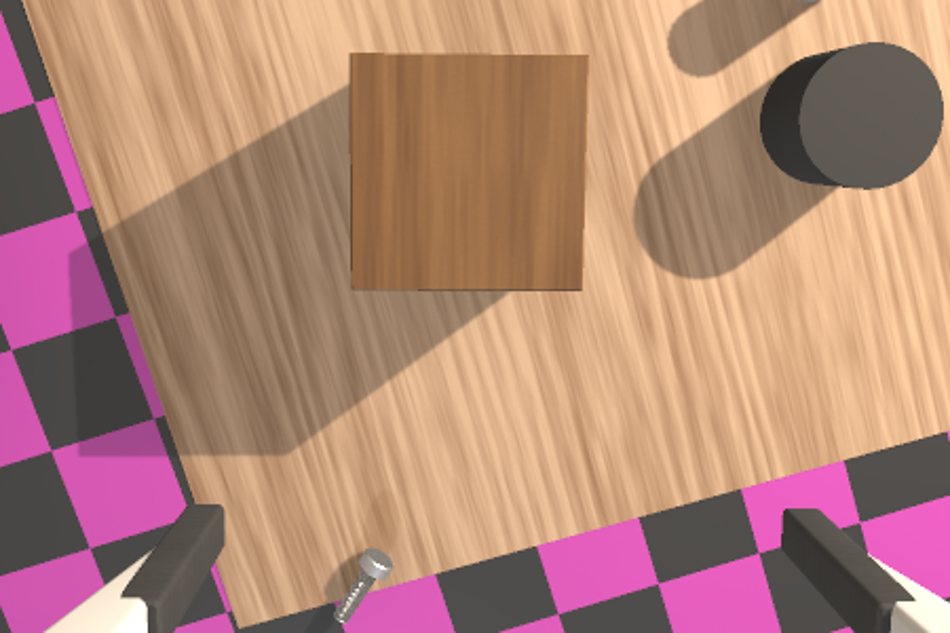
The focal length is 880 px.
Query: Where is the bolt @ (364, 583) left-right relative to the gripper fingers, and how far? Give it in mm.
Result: left: 33 mm
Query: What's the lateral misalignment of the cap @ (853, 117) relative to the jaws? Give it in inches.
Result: right: 3.6 in
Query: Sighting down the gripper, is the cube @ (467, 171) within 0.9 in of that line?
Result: nope
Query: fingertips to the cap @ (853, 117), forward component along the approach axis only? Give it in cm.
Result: 8.1 cm
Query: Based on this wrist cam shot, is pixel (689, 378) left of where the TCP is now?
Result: nope
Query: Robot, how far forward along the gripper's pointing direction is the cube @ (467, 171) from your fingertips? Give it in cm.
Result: 5.6 cm
